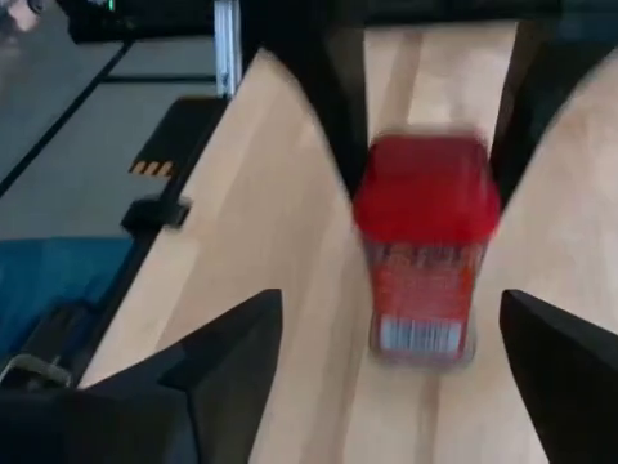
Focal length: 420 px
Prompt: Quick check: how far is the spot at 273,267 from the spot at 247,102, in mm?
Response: 202 mm

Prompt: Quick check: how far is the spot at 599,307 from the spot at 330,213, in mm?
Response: 188 mm

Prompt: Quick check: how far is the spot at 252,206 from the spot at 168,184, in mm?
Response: 90 mm

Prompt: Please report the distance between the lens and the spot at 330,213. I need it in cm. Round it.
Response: 32 cm

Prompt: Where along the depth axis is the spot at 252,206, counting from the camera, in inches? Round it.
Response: 13 in

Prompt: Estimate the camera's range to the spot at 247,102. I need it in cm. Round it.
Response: 43 cm

